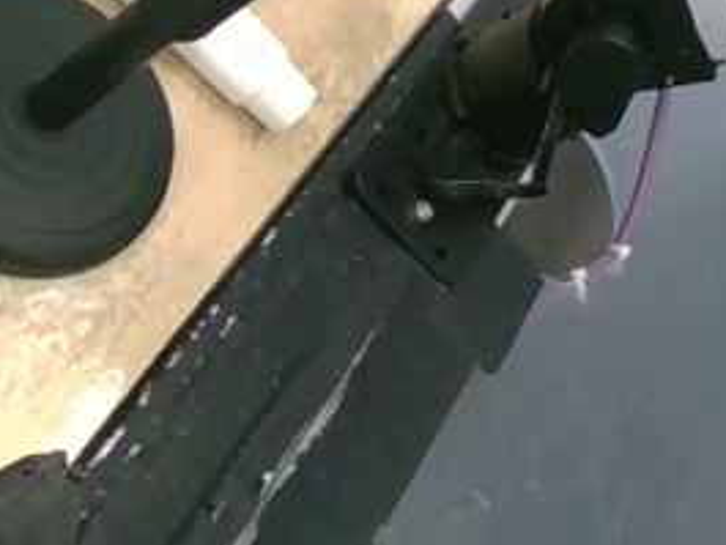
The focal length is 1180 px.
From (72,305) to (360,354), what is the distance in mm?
122

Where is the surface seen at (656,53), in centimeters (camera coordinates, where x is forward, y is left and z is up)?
(46.0, -11.7, 8.7)

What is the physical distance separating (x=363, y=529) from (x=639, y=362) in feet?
0.668

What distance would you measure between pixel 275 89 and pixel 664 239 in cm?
26.8

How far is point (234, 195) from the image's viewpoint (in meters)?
0.485

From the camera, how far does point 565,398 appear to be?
562 mm

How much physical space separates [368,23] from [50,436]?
25.1 cm

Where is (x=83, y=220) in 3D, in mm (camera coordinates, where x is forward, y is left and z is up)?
(423, 96, 18)

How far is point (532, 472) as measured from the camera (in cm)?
53.5

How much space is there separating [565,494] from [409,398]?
0.327ft

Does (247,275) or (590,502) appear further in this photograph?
(590,502)

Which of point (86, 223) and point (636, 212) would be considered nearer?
point (86, 223)

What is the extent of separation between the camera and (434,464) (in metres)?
0.501

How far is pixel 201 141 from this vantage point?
0.481m

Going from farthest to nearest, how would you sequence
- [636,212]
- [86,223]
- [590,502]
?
[636,212] → [590,502] → [86,223]

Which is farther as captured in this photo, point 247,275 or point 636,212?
point 636,212

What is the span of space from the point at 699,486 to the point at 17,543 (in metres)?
0.529

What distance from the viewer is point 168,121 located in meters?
0.459

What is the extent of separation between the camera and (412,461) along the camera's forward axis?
0.495 metres

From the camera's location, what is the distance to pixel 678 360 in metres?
0.623

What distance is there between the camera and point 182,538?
425 millimetres

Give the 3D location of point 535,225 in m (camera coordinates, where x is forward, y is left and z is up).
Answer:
(0.578, -0.086, 0.023)

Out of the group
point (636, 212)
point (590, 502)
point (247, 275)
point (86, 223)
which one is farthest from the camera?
point (636, 212)
